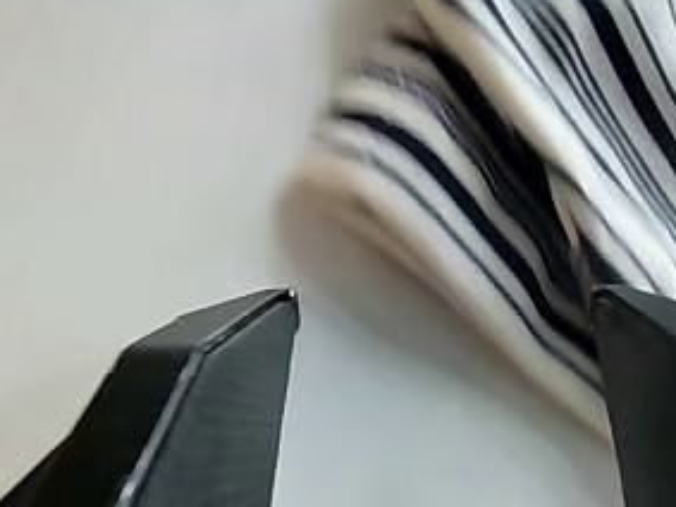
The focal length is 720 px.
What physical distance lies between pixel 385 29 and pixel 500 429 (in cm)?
7.7

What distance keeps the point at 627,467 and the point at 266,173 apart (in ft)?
0.232

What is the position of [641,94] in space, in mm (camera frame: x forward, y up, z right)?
(137, 32, 60)

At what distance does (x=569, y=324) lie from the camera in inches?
5.02

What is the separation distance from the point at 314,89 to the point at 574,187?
1.90 inches

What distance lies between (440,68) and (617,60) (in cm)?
3.9

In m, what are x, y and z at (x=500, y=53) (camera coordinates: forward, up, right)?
(0.120, 0.034, 0.027)

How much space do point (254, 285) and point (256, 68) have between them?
0.120ft

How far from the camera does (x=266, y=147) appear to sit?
121mm

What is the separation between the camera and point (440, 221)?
0.119 metres

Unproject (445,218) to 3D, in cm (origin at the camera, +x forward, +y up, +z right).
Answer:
(11.9, 0.6, 1.8)

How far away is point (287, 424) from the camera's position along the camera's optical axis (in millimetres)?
112

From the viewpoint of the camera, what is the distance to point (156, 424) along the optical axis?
2.63 inches

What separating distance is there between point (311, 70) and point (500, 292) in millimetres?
50

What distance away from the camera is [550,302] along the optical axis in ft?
0.414

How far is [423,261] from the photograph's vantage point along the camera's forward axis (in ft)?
0.392

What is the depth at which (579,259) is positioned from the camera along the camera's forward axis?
0.415ft

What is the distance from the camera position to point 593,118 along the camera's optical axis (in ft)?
0.441
